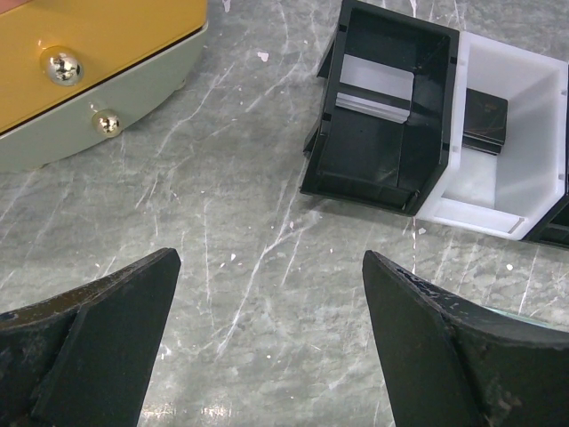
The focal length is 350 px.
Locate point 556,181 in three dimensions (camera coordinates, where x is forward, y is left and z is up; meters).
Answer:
(0.338, -0.268, 0.033)

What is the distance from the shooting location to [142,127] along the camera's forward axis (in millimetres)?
351

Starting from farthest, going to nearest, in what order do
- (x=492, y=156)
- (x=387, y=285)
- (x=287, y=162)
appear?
(x=492, y=156) > (x=287, y=162) > (x=387, y=285)

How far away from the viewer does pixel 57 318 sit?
76 mm

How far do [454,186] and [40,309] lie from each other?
0.404 m

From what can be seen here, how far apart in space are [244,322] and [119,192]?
6.89 inches

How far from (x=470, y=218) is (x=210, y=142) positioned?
0.276 metres

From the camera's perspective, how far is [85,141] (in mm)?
308

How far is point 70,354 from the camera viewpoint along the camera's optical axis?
79 mm

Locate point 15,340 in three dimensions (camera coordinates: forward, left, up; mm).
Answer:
(63, 49, -23)

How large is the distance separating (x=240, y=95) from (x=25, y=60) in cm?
20.4

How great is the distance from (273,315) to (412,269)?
0.156 m

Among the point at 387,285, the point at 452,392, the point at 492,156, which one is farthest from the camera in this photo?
the point at 492,156

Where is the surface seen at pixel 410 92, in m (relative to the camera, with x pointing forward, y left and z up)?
(0.383, -0.140, 0.137)

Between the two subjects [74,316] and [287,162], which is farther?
[287,162]

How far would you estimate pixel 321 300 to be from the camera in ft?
1.155

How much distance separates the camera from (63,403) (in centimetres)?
7.8

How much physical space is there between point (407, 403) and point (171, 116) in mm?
336

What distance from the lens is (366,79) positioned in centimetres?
37.7

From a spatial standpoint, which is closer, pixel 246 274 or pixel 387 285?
pixel 387 285

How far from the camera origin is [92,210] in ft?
1.086

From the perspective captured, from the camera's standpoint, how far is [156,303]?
0.131 meters

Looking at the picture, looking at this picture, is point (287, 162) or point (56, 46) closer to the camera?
point (56, 46)
